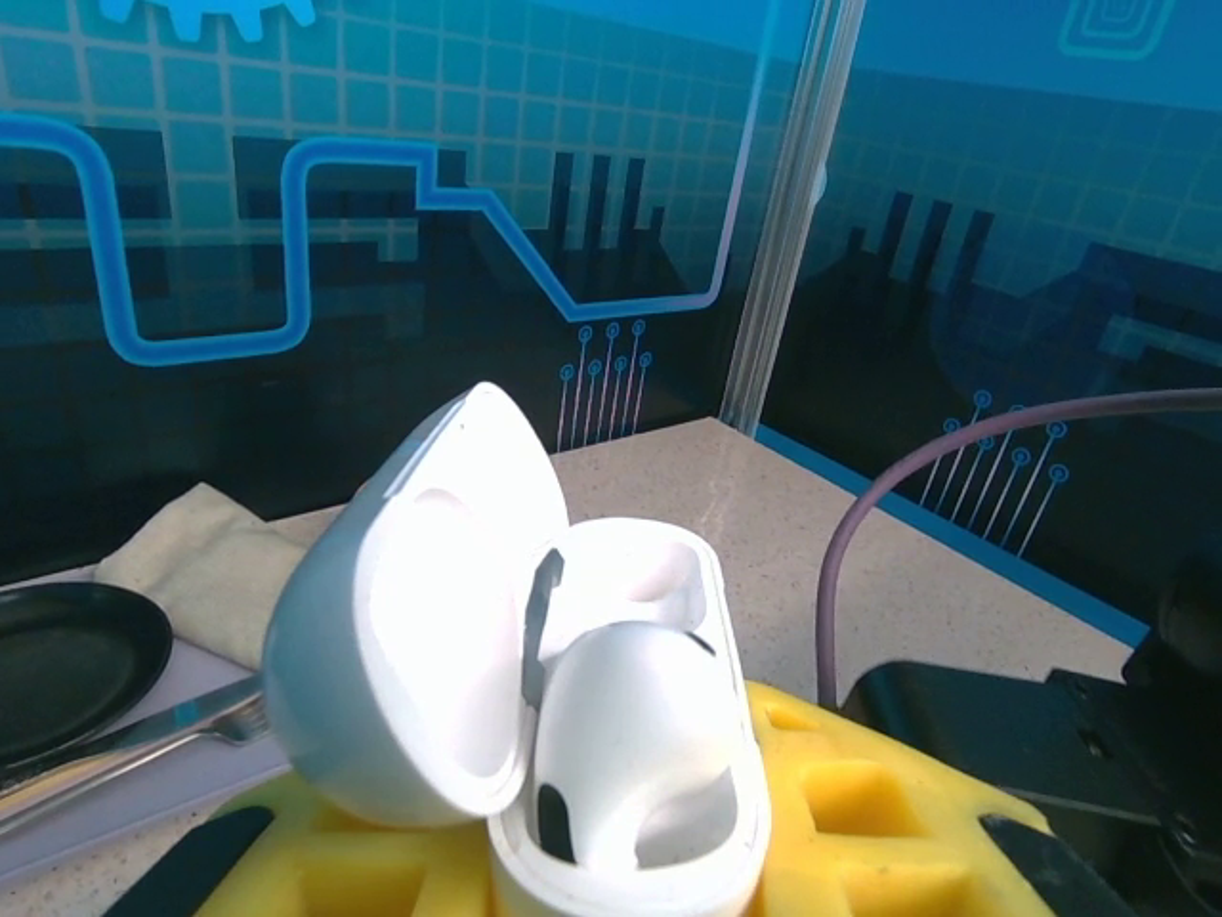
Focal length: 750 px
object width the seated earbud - 0.016 m
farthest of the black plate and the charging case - the black plate
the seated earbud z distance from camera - 0.059 m
